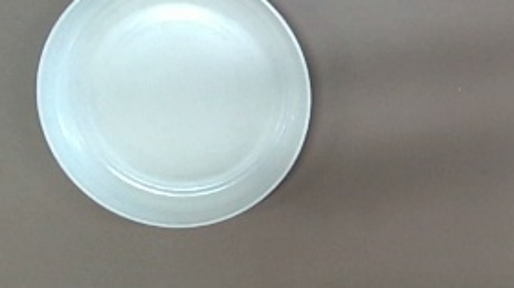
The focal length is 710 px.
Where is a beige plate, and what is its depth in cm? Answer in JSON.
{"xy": [173, 92], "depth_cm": 53.7}
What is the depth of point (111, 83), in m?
0.534
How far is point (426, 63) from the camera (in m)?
0.538
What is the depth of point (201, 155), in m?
0.545
